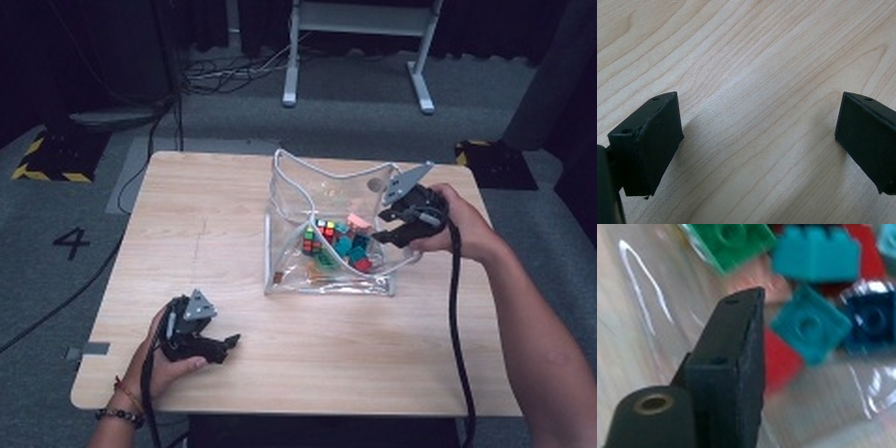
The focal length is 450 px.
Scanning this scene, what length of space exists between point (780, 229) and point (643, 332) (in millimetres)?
89

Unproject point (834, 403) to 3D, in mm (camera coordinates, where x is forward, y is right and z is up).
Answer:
(244, 48, -36)

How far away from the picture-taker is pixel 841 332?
222 millimetres

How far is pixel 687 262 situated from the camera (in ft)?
0.811

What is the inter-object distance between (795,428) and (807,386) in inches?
0.88

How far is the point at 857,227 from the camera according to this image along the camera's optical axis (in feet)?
0.756

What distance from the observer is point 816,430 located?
0.241 m

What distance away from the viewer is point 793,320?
0.225 m

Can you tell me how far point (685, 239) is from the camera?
248 mm

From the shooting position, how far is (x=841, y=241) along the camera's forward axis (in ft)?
0.678

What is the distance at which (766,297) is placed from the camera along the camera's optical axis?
247 millimetres

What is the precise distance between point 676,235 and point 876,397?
140 mm

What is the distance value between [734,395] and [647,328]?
0.575 ft

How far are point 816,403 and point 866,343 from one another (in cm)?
4.2

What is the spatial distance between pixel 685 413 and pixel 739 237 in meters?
0.156

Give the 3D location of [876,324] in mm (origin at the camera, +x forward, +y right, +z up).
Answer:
(228, 67, 6)

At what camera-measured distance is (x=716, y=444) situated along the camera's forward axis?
77 mm

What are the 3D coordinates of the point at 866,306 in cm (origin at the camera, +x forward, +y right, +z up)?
(23.0, 6.3, 1.6)
